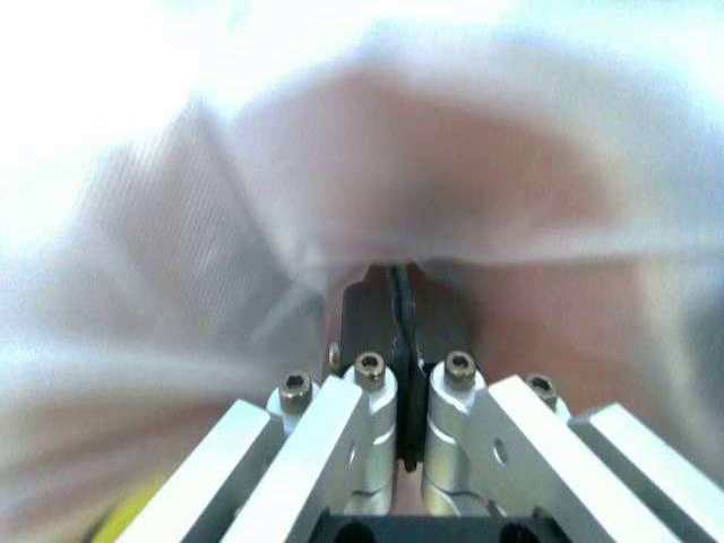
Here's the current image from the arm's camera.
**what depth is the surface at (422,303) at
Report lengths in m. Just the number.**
0.116

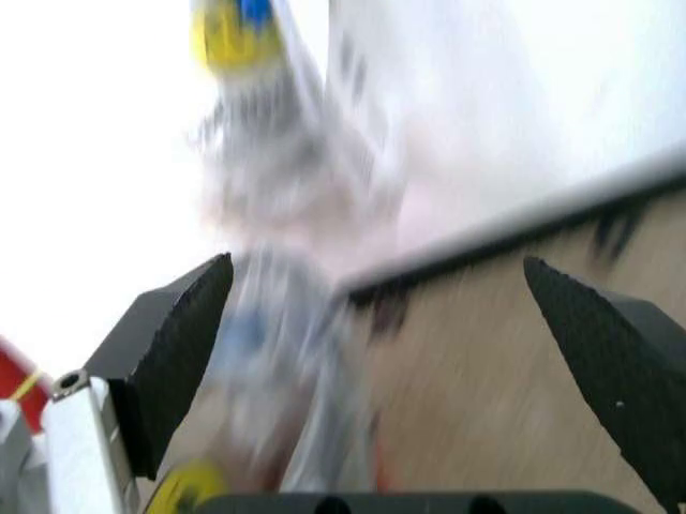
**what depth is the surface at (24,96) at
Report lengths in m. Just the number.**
0.469

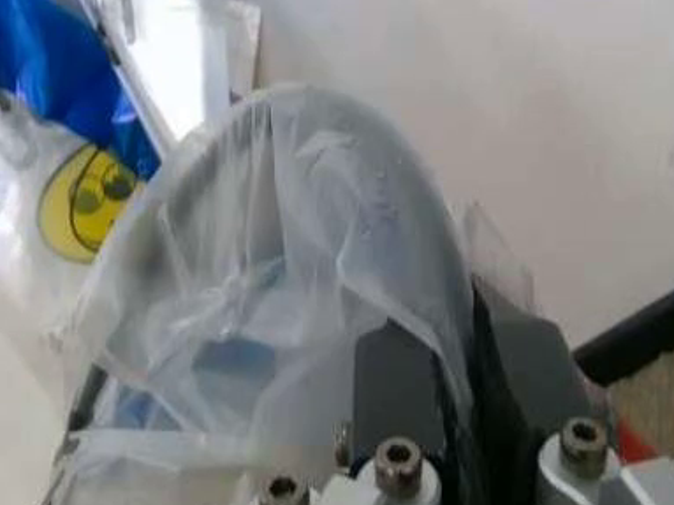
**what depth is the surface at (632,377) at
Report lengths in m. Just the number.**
0.520

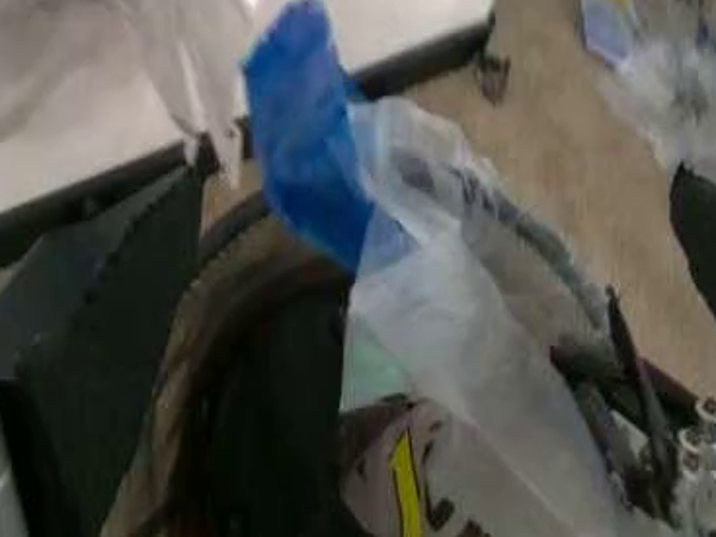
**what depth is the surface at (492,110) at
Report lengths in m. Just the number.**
0.789

